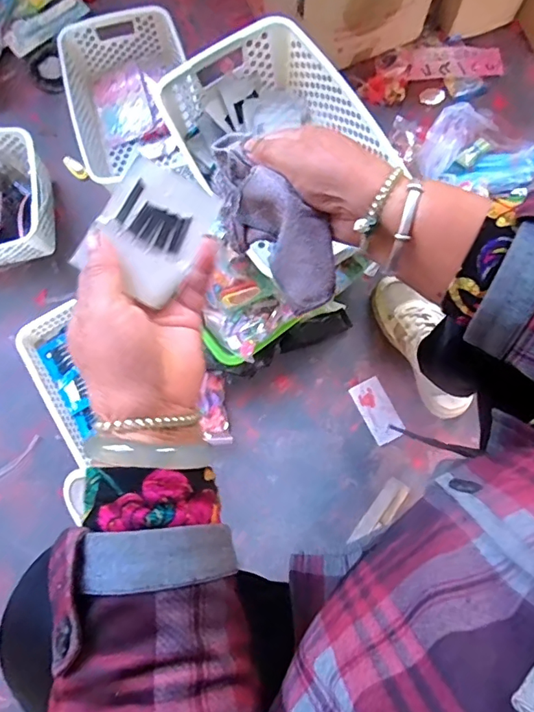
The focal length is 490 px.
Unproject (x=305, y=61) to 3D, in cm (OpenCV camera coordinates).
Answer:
(4.7, -35.9, 59.8)

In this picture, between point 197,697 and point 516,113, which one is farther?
point 516,113

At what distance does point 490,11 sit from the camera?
2.925ft

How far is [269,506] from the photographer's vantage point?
754 millimetres

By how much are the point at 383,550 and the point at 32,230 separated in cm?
71.3

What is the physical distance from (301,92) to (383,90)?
1.138 feet

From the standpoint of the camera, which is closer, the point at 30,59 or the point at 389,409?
the point at 389,409

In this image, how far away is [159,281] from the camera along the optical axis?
0.313 meters

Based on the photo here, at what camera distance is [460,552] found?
0.242 m

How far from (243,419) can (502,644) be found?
2.021ft

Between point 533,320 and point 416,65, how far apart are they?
2.689 feet

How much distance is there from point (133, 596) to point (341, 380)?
23.77 inches

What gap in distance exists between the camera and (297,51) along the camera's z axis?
599 mm

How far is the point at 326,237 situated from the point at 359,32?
66.8cm

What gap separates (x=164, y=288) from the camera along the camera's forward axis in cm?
31.3

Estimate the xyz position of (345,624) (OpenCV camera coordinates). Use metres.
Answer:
(0.039, 0.135, 0.246)

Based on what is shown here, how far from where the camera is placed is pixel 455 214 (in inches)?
11.72

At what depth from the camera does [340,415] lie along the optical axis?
31.75 inches

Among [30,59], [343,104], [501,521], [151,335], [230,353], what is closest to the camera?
[501,521]

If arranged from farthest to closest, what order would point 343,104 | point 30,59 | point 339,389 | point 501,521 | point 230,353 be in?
point 30,59, point 339,389, point 230,353, point 343,104, point 501,521

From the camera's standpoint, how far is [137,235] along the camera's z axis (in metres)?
0.311

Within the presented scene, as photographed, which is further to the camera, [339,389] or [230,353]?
[339,389]

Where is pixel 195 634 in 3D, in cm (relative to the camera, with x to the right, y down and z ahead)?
(-3.7, 14.3, 25.2)
